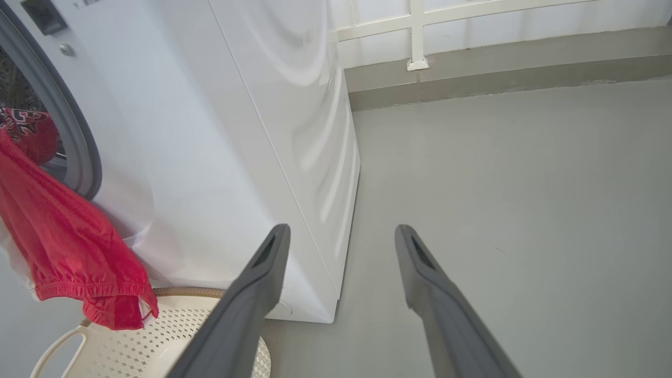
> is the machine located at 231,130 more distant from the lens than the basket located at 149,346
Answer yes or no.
No
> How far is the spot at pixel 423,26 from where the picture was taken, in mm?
The spot at pixel 423,26 has a depth from the camera of 857 millimeters.
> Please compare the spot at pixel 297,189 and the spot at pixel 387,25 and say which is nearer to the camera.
Comparing the spot at pixel 297,189 with the spot at pixel 387,25, the nearer to the camera is the spot at pixel 297,189.
